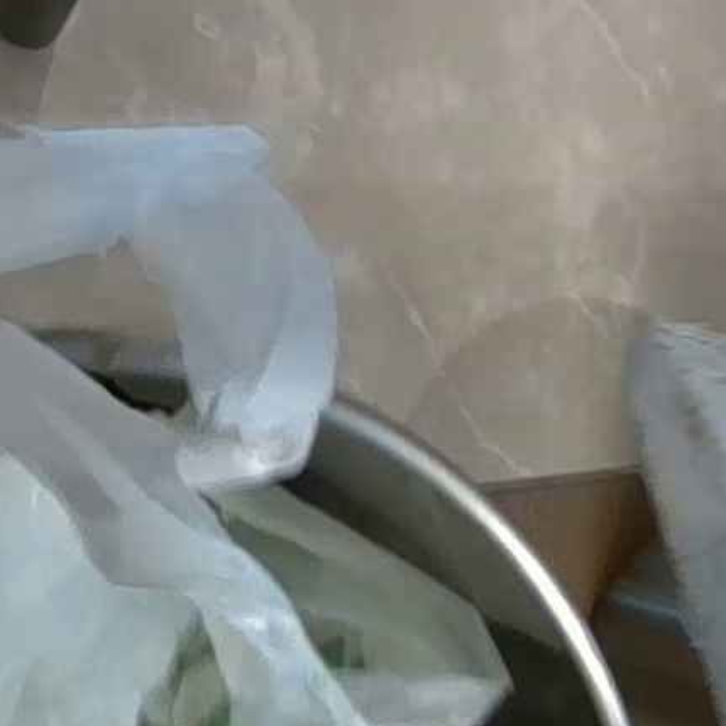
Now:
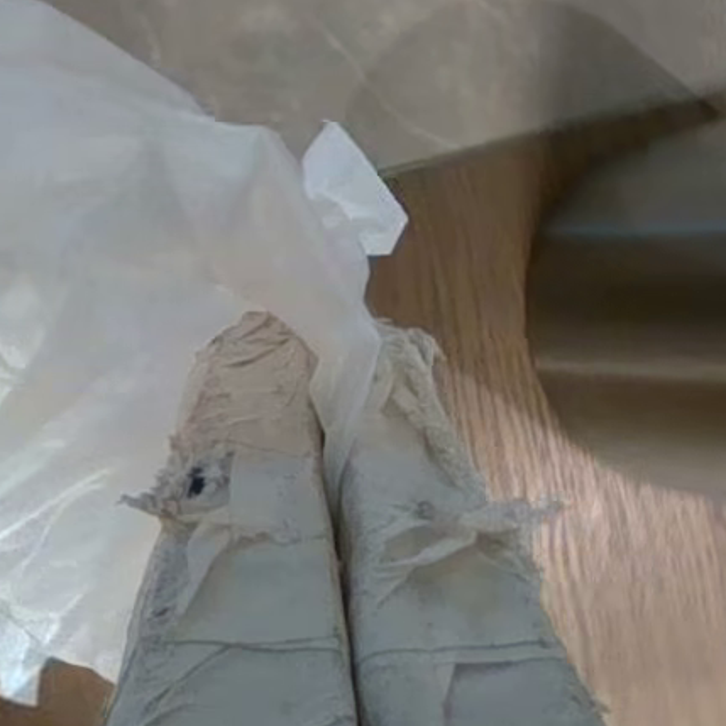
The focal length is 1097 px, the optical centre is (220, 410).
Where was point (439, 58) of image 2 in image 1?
[527, 361]
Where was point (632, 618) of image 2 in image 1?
out of view
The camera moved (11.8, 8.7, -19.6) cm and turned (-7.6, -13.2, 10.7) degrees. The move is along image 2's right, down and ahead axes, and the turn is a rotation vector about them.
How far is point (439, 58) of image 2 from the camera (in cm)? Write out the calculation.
In image 1: (527, 361)
Lens distortion: small
Without the rotation = (527, 361) rotated by (7.6, 13.2, -10.7) degrees = (801, 113)
Parallax in x = 801 - 439 = 362 px
Pixels from centre = 801 - 220 = 581 px
Depth = (focal length · move right - pixels from centre · move ahead) / parallax = (1097 · 11.8 - 581 · (-19.6)) / 362 = (12944.6 - (-11387.6)) / 362 = 24332.2 / 362 = 67.2 cm
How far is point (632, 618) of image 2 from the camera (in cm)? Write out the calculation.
In image 1: out of view, so can't triangulate
Depth ≈ 71.4 cm
